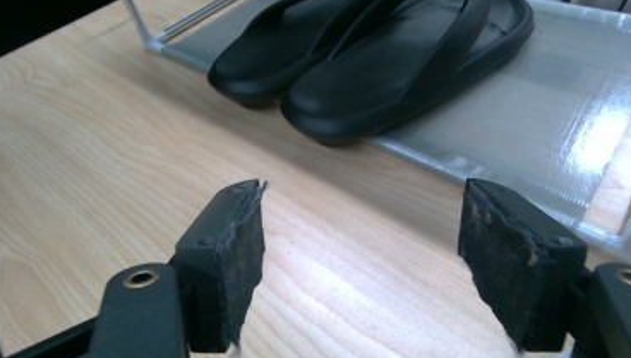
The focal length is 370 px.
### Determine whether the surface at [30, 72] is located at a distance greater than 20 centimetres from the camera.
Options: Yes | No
Yes

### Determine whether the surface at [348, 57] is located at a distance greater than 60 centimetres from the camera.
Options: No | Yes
No

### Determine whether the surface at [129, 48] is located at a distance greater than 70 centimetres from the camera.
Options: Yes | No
No

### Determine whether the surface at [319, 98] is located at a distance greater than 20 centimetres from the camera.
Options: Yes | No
Yes

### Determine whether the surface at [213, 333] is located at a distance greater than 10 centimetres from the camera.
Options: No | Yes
No

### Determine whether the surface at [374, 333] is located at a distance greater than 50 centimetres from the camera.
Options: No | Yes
No

